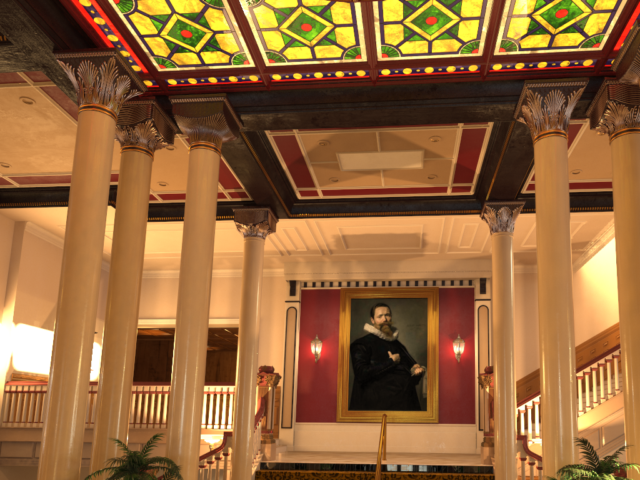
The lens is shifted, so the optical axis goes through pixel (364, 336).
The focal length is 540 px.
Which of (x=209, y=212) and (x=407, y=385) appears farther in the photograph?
(x=407, y=385)

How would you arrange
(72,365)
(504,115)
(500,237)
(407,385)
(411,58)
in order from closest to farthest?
(72,365) → (411,58) → (504,115) → (500,237) → (407,385)

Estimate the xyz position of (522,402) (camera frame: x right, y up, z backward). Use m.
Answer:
(2.92, -1.19, -9.87)

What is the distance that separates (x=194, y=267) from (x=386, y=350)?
27.2ft

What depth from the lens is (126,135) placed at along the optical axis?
629 centimetres

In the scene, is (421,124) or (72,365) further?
(421,124)

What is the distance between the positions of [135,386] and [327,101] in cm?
683

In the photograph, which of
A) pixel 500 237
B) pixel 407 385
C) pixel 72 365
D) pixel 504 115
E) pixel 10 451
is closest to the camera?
pixel 72 365

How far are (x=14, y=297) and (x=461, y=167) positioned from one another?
9.15 m

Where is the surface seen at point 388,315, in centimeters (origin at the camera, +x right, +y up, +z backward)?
(65, 54, -1396)

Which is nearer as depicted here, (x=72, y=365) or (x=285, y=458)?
(x=72, y=365)

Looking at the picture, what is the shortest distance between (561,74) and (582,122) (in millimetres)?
1227

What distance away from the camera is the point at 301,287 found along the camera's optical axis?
14.3m

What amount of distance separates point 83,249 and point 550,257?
4.68m

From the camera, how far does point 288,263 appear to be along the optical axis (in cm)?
1403

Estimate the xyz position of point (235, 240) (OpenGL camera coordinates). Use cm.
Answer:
(-293, 219, -1240)

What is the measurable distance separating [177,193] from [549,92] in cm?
639

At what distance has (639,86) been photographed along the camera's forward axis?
5.74m

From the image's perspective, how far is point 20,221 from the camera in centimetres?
1130

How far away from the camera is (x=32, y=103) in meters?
6.90

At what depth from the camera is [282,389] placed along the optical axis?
13814 mm

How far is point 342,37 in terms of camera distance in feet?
18.5

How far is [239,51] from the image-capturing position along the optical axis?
19.2 feet
